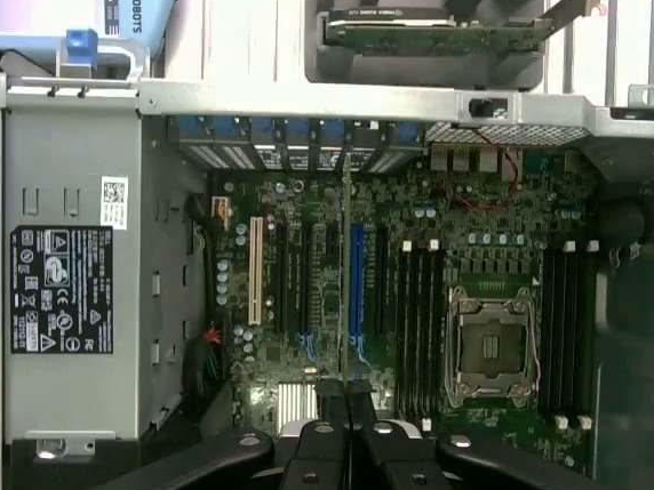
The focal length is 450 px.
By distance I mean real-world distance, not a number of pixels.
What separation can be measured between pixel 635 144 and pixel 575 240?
0.122 meters

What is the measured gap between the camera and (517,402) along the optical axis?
382 mm

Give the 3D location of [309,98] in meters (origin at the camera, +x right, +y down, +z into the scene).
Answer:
(-0.009, -0.071, 0.221)

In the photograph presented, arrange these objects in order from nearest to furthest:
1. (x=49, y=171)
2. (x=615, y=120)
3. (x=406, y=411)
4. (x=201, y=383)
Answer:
(x=49, y=171) → (x=615, y=120) → (x=201, y=383) → (x=406, y=411)

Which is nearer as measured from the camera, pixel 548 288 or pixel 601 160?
pixel 601 160

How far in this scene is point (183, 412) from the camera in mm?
270

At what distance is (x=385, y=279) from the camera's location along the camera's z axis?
1.229 feet

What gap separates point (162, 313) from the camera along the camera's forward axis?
0.264 metres

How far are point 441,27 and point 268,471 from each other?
12.12 inches

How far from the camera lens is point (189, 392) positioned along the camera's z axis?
0.983 ft

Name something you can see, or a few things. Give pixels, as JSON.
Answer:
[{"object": "ram", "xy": [344, 260]}]

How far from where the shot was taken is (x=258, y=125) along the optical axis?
0.253 m

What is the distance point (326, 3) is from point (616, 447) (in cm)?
42.8

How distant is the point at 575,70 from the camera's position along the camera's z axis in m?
0.402

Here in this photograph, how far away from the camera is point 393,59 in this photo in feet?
1.255

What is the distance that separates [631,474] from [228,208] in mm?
368

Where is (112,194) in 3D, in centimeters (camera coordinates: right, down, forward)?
(-10.6, -2.5, 22.2)

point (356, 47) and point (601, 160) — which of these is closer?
point (601, 160)
